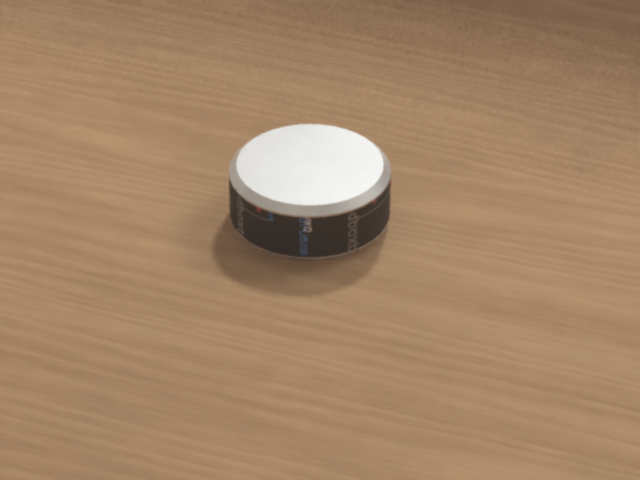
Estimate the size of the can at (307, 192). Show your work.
Real size ≈ 8.4 cm
Opposite edges: (229, 192), (390, 192)
Size in pixels = 390 - 229 = 161 px
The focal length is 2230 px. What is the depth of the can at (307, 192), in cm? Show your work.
Depth = focal length × real size / size in pixels = 2230 × 8.4 / 161 = 116.3 cm
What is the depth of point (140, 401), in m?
1.064
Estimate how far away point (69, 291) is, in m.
1.135
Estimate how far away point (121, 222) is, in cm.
118.5
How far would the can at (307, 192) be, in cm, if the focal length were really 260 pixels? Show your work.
Depth = focal length × real size / size in pixels = 260 × 8.4 / 161 = 13.6 cm
